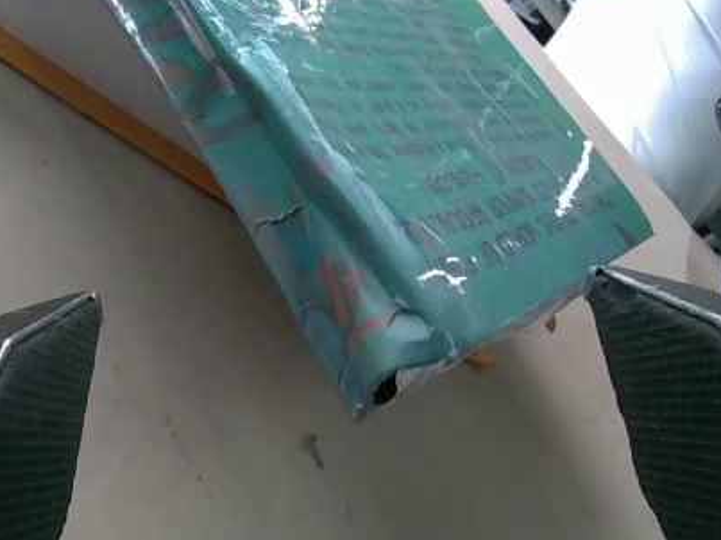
How far away from the viewer does the point at <104, 118> sit? Tell me briefly.

Depth: 21.5 cm.

checking depth order, the point at <365, 338> or the point at <274, 506> nearer the camera? Tell me briefly.

The point at <365, 338> is closest.

What's the z-distance of the point at <675, 356> from the camera? Tell me briefly.

I'd estimate 8.5 cm.

What's the distance from my viewpoint to the point at <305, 27>? Tell me briefly.

The depth is 17.9 cm.

What's the camera depth reading for the point at <274, 446>? Tell me briefly.

Depth: 18.0 cm.

